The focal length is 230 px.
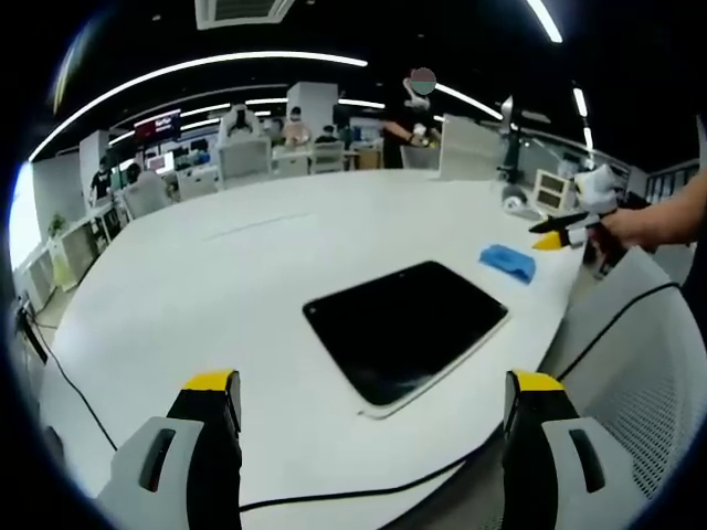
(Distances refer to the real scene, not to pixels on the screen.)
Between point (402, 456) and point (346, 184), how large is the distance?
0.937m

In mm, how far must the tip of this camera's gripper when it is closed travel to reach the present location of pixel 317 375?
102

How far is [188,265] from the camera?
0.358 meters

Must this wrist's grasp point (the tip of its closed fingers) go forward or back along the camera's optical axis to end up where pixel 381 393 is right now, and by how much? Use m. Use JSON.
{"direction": "forward", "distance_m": 0.061}

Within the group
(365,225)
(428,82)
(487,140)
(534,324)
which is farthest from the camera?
(428,82)

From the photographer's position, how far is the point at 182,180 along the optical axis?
6.675 ft

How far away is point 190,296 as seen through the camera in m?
0.284

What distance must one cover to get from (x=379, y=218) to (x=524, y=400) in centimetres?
54.2

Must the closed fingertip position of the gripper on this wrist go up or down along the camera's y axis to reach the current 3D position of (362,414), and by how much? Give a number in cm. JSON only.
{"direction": "down", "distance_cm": 7.2}

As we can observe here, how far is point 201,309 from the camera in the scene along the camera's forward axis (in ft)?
0.866

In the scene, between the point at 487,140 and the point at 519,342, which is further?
the point at 487,140

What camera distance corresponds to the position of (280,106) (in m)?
4.746

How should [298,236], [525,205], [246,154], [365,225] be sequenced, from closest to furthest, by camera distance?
[298,236], [365,225], [525,205], [246,154]

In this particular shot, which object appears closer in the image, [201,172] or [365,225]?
[365,225]

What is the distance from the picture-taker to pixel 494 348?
0.230m

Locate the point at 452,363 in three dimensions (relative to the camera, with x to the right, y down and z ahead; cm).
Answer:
(8.8, 9.5, 21.1)

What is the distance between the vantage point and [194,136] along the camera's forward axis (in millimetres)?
3987

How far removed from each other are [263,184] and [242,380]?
3.277 feet

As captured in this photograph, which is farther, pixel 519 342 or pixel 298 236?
pixel 298 236

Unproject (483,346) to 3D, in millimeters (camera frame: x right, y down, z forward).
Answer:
(135, 88, 234)

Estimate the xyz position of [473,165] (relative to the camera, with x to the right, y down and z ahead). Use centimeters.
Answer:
(67.5, -65.0, 124.8)

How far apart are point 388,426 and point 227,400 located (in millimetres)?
139

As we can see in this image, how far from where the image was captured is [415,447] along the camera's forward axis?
143 mm

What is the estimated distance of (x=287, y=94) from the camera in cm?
465.9

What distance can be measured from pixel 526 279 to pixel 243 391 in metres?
0.454

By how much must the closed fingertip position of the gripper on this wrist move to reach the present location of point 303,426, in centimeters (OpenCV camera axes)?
(-4.8, 7.9, 3.2)
